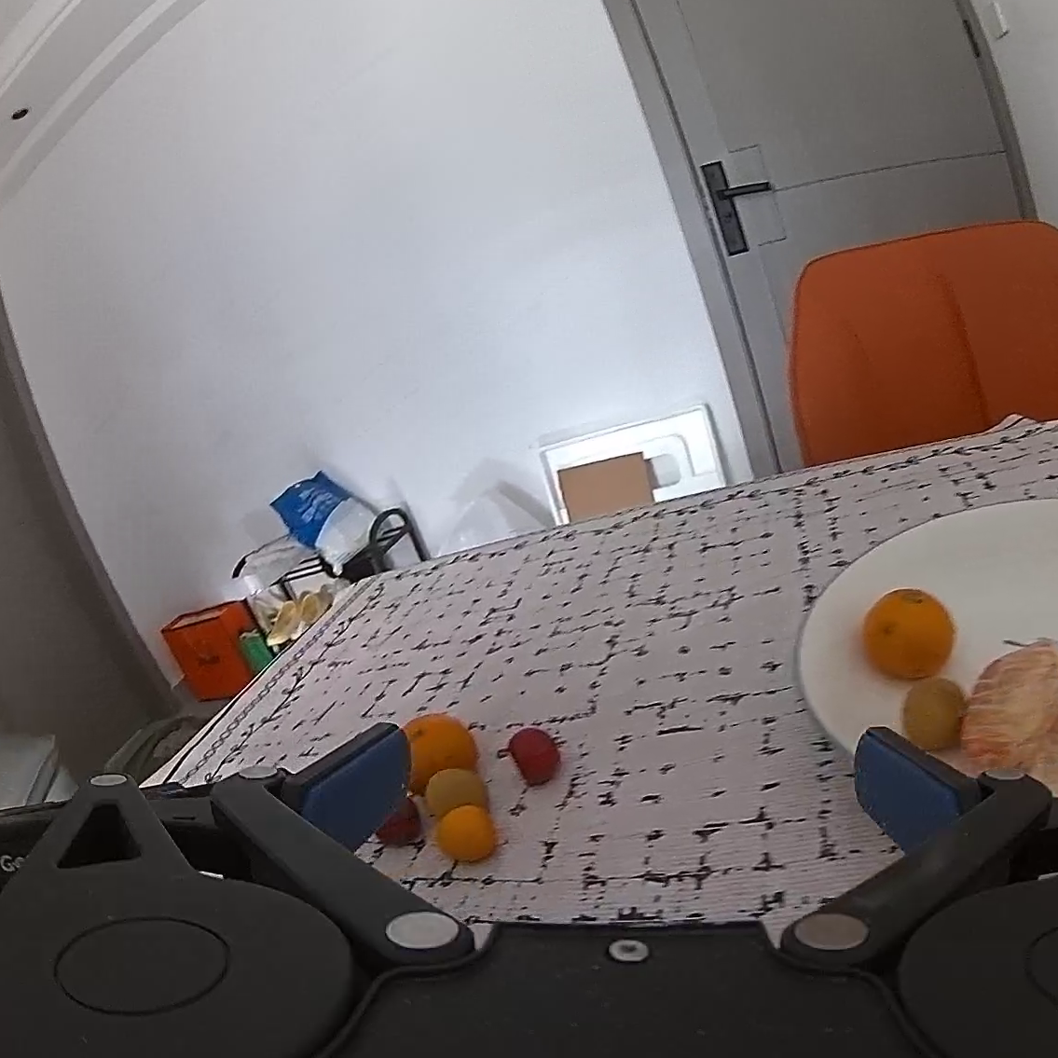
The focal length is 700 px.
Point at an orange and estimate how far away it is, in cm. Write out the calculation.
Position in the image: (906, 627)
Endpoints: (898, 677), (918, 590)
Apparent span = √((918 − 898)² + (677 − 590)²) = 89 px
Physical span ≈ 3.6 cm
Depth = focal length × physical span / apparent span = 700 × 3.6 / 89 = 28.3 cm
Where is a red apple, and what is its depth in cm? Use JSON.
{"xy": [533, 749], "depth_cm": 30.1}
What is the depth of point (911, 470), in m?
0.481
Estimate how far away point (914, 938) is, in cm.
5.3
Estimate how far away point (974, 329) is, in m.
0.718
